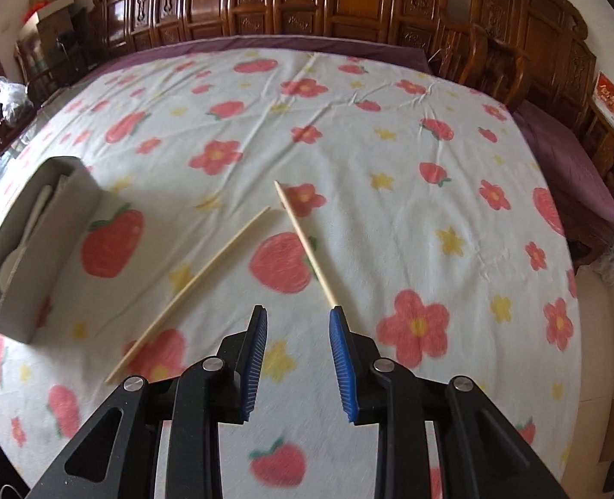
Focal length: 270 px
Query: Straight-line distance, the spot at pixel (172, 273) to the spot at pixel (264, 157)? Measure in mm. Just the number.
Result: 141
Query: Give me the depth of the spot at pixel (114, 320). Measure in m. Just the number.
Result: 0.163
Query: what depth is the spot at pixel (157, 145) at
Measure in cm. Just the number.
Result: 26.7
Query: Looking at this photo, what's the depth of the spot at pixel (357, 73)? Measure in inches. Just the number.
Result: 14.3
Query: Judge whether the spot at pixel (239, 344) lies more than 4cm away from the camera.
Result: yes
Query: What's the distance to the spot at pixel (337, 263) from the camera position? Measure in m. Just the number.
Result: 0.192
